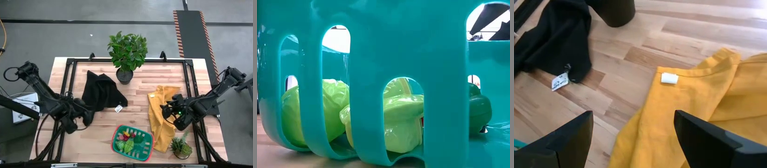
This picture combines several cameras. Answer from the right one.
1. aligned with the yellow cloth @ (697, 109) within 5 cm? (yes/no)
No
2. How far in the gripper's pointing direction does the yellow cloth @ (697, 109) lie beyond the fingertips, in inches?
4.5 in
